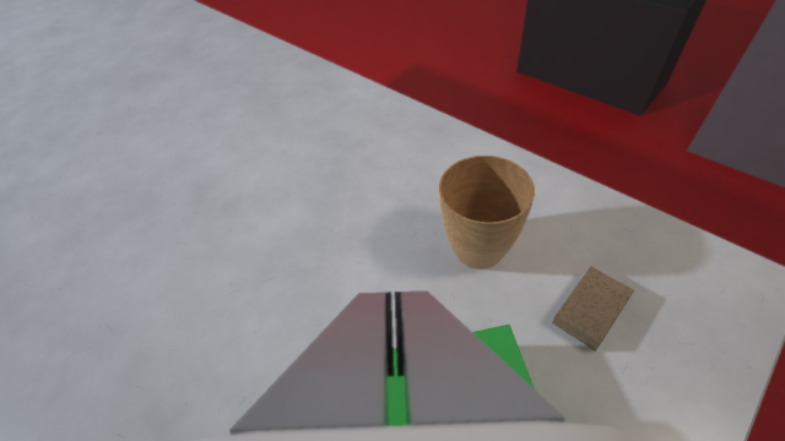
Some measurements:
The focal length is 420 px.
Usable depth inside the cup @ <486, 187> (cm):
8
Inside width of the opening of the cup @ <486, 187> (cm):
7
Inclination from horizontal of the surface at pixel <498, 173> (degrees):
86
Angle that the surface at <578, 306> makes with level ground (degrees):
0
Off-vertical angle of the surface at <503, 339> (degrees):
90
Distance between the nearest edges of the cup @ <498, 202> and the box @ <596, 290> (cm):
6
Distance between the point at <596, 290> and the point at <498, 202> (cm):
11
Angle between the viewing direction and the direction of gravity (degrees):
39
